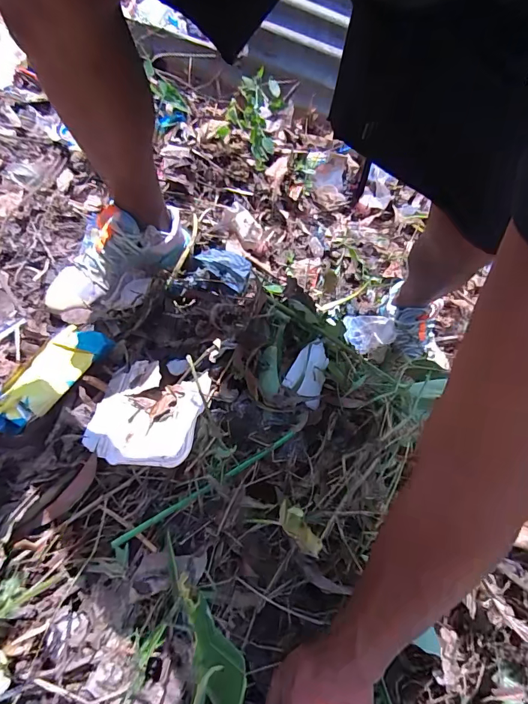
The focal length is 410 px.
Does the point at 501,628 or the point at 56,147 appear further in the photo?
the point at 56,147

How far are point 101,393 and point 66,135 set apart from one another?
0.579m

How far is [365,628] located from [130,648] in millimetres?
258

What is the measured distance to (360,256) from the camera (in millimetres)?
1016

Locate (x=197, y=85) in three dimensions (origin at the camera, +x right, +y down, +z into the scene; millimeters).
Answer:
(-186, -749, 1160)

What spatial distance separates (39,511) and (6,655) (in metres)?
0.148

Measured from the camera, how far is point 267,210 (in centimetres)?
97.5

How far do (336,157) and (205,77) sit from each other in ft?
1.431

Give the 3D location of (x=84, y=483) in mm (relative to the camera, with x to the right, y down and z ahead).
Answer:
(-230, 167, 527)

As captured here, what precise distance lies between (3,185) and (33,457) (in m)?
0.580

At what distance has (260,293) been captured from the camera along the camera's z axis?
67.0 centimetres

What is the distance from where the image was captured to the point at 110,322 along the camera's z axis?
2.115ft

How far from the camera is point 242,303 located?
2.537ft

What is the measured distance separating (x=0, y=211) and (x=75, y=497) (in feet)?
1.874

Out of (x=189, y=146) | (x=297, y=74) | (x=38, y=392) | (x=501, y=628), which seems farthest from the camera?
(x=297, y=74)

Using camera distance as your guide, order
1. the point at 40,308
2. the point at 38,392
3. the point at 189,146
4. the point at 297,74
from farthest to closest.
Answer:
the point at 297,74
the point at 189,146
the point at 40,308
the point at 38,392

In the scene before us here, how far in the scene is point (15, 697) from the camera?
1.241 feet

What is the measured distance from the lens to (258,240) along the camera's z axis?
2.930ft

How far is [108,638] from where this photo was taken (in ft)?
1.401

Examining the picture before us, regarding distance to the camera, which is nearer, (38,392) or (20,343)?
(38,392)

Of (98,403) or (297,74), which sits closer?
(98,403)

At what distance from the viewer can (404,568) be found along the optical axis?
0.957 ft

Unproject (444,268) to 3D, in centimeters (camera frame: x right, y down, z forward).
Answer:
(27.3, -12.6, 62.5)
